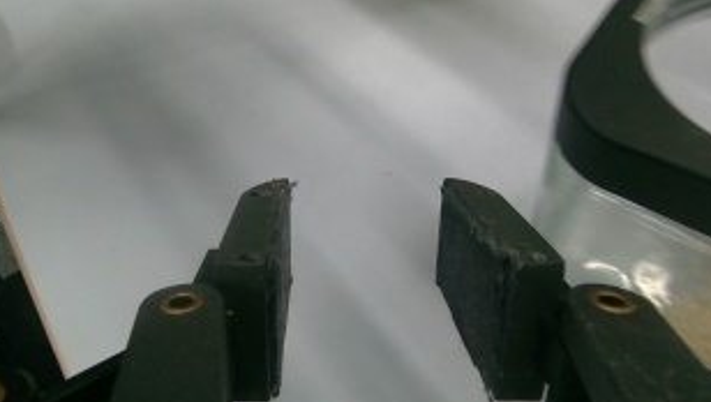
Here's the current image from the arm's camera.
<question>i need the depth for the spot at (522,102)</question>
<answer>About 0.204 m.</answer>
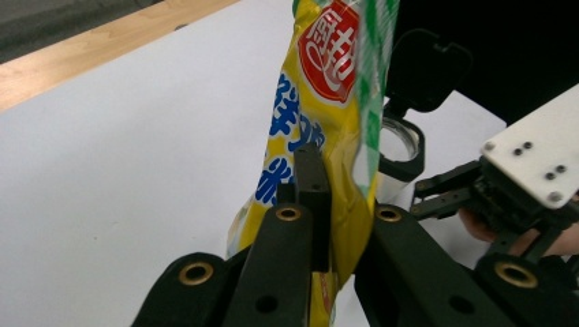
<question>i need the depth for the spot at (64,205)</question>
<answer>About 0.252 m.</answer>
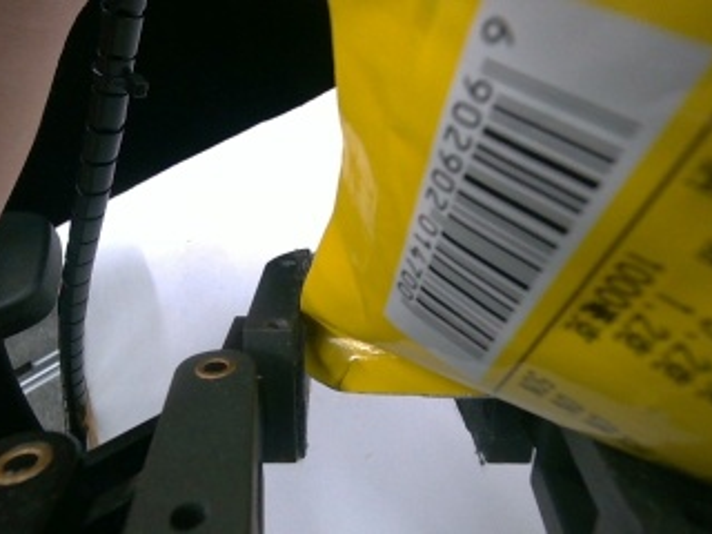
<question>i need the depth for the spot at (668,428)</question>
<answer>About 0.052 m.</answer>
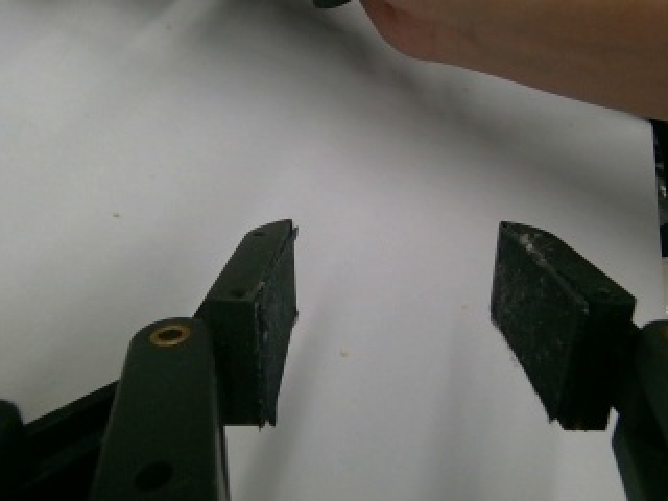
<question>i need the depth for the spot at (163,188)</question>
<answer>About 0.179 m.</answer>
